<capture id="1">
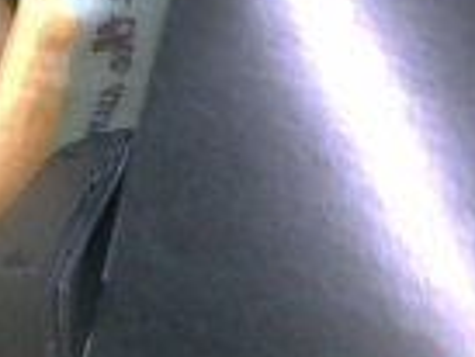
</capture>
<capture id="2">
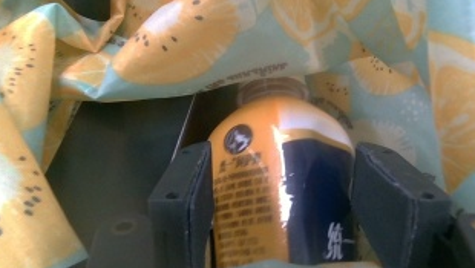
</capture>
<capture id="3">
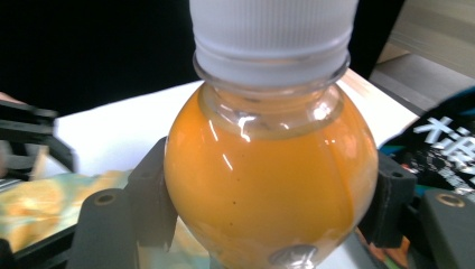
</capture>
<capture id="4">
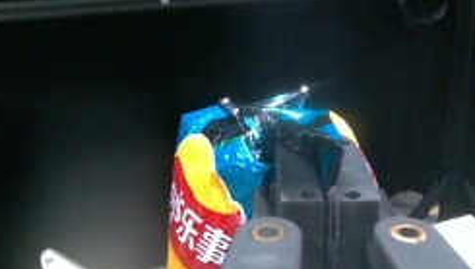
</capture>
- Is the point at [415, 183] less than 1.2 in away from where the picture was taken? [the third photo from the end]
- No.
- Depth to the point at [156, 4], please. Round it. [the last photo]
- Around 47 in.
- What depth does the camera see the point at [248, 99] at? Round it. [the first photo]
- Around 3 in.
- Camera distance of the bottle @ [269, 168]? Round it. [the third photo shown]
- Around 2 in.
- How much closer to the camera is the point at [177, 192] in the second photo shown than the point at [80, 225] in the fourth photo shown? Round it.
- 50 in.
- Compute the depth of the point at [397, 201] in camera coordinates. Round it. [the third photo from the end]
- Around 3 in.
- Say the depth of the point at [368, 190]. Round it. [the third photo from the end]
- Around 3 in.
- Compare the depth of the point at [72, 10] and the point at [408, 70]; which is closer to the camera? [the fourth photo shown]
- The point at [72, 10].
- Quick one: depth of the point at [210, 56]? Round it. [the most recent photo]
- Around 51 in.
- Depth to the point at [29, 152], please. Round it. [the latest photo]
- Around 49 in.
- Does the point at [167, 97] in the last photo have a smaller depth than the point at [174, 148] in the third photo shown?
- No.
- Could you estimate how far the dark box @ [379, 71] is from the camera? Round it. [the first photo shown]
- Around 3 in.
